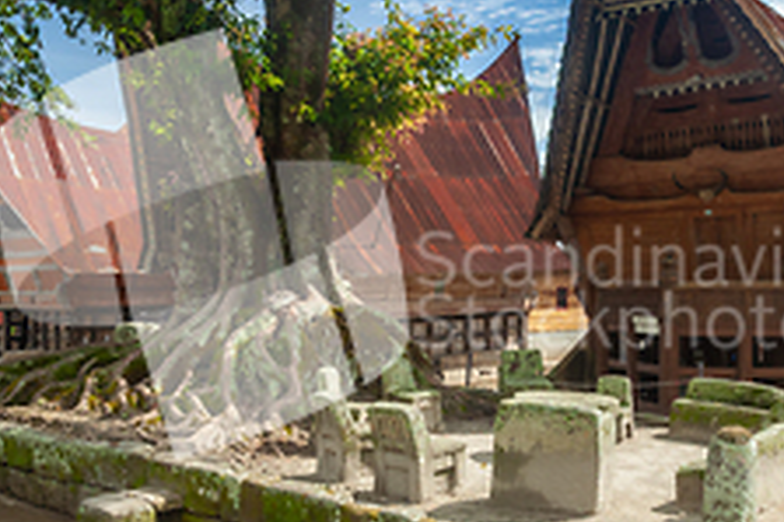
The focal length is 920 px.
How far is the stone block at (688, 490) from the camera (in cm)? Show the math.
Edges: (691, 462), (687, 513)
True span ≈ 38.2 cm
Span in pixels = √((691 − 687)² + (513 − 462)²) = 51 px
Depth = focal length × true span ÷ span in pixels = 920 × 38.2 ÷ 51 = 689.1 cm
